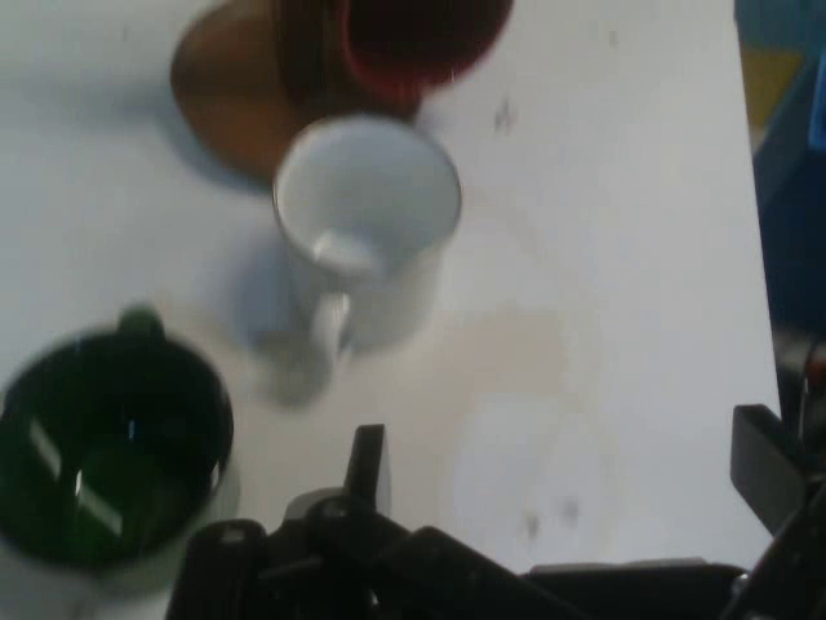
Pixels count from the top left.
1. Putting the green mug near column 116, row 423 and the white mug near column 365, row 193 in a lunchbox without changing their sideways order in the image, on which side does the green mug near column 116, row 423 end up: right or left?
left
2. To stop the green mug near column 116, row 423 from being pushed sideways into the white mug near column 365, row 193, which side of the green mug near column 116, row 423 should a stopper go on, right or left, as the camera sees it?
right
